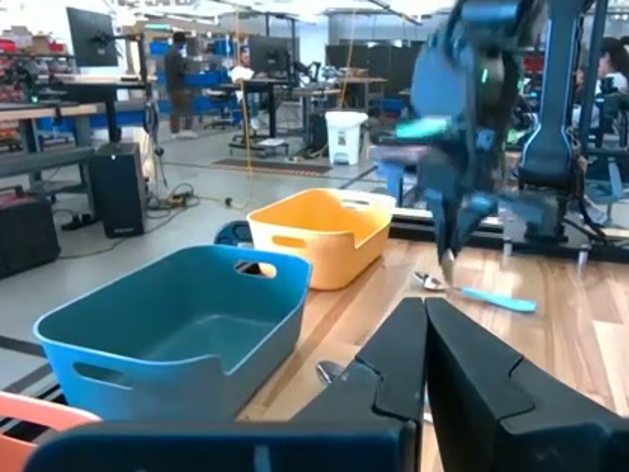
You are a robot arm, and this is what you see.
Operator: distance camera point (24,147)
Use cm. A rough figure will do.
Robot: 364cm
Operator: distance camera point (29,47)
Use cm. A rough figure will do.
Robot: 420cm
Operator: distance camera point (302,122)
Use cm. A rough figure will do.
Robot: 552cm
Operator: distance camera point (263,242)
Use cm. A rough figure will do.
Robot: 60cm
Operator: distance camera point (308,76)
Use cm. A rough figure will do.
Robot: 510cm
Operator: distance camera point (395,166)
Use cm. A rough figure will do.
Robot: 46cm
